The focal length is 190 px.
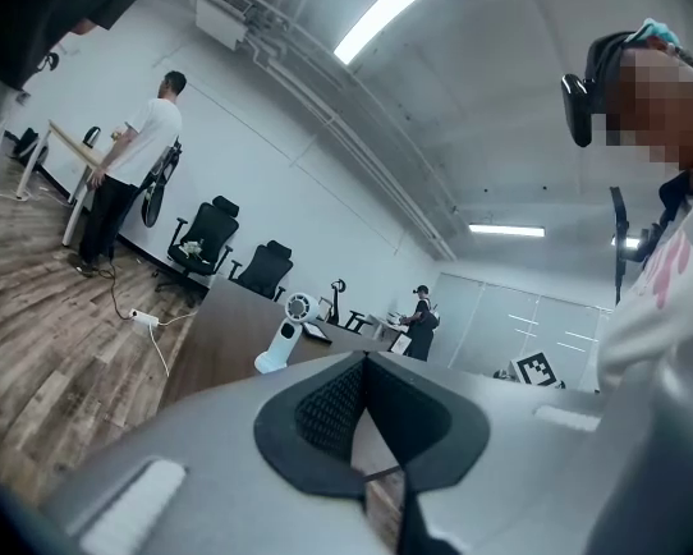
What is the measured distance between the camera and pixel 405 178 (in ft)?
10.918

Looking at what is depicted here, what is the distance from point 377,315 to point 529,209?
359.1 cm

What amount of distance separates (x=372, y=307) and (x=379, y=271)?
2.343 ft

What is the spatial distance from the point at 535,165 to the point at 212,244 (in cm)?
452.3

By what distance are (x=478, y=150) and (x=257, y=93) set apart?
11.302 ft

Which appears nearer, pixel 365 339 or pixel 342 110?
pixel 365 339

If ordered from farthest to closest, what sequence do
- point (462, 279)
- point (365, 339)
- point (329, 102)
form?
point (462, 279), point (329, 102), point (365, 339)

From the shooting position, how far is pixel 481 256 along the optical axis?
3678mm

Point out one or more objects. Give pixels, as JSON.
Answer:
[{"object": "fan", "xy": [281, 334]}]

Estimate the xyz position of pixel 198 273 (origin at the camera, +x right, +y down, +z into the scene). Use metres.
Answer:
(-1.513, -0.020, 1.745)

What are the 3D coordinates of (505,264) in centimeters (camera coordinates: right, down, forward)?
(322.1, -21.8, 317.6)

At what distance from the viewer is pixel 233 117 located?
1.895 meters

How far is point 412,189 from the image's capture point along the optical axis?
3474 millimetres

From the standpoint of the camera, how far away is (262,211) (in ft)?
7.960

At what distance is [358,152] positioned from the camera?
7.988ft

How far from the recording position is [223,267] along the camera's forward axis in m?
2.335

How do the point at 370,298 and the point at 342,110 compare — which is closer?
the point at 342,110

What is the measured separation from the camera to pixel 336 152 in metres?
2.741
